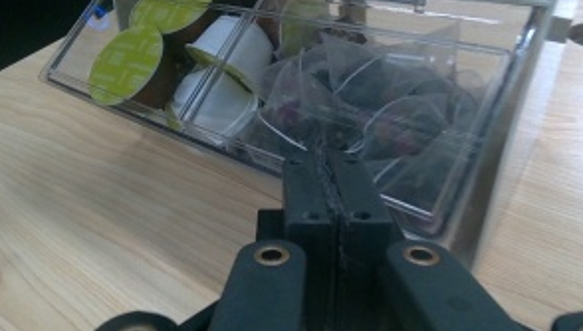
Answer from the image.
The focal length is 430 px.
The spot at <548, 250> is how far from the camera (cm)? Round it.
The spot at <548, 250> sits about 22 cm away.

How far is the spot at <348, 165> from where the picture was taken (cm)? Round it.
11 cm.

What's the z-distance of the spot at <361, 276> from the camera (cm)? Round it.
Maybe 8 cm.

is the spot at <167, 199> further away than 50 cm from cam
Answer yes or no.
no

